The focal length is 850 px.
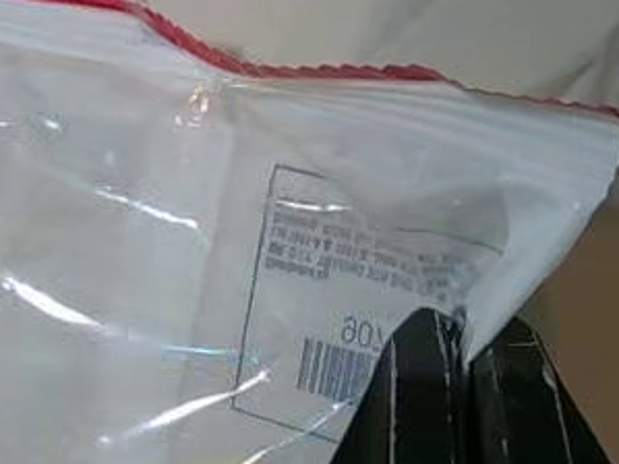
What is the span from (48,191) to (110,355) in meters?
0.029

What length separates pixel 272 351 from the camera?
127 mm

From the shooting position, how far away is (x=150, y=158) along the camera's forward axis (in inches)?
5.43

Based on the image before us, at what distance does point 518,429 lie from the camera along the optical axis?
0.076m

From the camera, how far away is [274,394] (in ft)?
0.413

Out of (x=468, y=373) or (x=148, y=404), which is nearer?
(x=468, y=373)

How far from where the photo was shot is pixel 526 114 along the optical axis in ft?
0.335

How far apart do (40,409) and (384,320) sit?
6.2cm

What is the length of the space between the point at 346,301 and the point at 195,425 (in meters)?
0.032

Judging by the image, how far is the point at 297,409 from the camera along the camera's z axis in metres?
0.123

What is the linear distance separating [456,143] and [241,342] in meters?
0.046

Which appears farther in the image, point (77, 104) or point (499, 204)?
point (77, 104)

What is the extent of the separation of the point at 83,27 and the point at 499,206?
0.246 feet

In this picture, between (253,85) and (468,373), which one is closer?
(468,373)

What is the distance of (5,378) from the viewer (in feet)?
0.475

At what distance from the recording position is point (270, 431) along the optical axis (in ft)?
0.411

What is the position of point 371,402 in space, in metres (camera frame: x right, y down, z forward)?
(0.006, 0.018, 0.086)

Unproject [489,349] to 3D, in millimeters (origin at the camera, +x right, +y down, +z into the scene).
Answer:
(20, 13, 90)

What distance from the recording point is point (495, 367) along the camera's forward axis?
0.085 meters

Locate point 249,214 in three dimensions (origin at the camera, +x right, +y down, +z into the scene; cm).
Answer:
(-0.9, -0.3, 12.9)
